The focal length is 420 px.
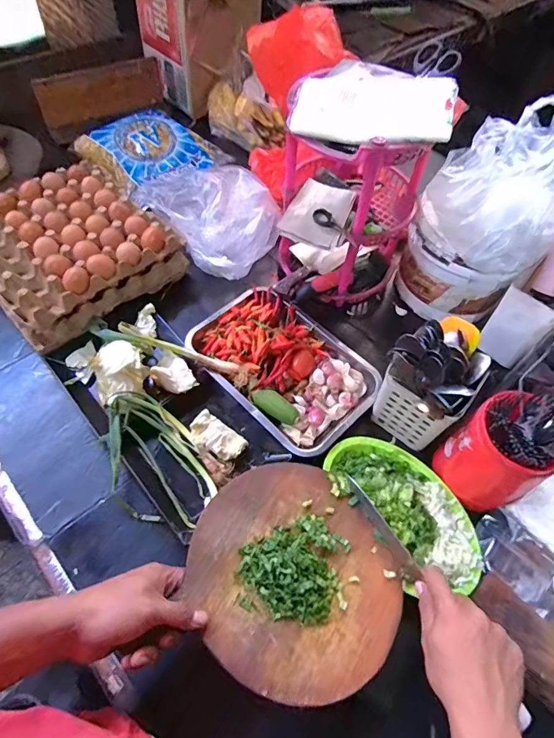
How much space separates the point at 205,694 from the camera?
50.1cm

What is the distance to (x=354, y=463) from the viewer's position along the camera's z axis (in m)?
0.628

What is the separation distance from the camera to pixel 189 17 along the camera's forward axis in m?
0.901

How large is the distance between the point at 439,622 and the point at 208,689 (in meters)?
0.285

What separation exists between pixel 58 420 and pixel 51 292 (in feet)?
0.681

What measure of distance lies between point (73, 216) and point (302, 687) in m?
0.801

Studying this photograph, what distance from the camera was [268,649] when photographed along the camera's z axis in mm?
453

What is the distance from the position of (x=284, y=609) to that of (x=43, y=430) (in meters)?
0.441

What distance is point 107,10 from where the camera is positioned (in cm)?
106.9

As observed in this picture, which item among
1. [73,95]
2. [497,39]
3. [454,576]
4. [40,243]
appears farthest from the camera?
[497,39]

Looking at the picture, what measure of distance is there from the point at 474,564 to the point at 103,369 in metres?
0.592

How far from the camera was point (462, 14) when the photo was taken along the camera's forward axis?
161.8 centimetres

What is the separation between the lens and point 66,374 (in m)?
0.693

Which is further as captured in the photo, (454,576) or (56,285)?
(56,285)

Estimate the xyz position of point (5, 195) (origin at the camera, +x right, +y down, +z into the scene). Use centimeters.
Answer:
(-48.7, -31.1, 75.9)

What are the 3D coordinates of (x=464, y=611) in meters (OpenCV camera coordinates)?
(0.191, 0.247, 0.430)

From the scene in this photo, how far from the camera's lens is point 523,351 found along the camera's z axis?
0.675m

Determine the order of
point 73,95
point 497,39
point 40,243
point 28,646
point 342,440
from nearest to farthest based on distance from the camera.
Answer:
point 28,646
point 342,440
point 40,243
point 73,95
point 497,39

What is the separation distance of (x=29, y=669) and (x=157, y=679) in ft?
0.580

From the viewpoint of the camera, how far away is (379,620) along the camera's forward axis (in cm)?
49.6

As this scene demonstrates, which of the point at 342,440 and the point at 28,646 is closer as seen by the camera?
the point at 28,646

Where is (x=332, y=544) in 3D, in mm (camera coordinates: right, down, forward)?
(70, 219, 527)

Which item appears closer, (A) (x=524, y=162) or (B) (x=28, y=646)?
(B) (x=28, y=646)
